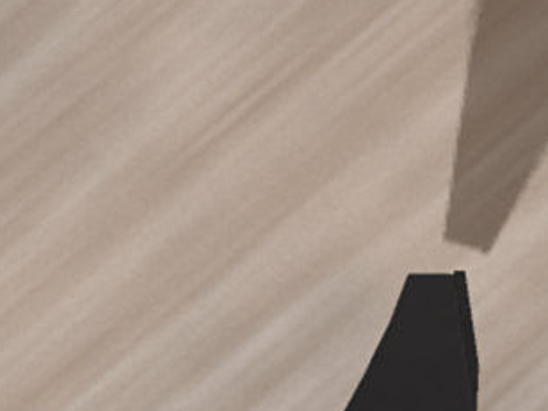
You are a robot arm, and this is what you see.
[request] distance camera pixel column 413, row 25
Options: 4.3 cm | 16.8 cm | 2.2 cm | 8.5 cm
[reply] 16.8 cm
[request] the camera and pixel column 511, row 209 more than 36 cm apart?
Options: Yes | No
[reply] No
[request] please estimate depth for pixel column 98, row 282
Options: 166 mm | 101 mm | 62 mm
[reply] 166 mm
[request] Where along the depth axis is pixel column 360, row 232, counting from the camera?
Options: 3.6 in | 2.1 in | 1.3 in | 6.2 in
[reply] 6.2 in
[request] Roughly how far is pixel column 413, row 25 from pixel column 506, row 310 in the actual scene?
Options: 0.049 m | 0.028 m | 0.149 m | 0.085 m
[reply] 0.049 m
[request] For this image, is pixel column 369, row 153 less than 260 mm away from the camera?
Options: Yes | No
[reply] Yes
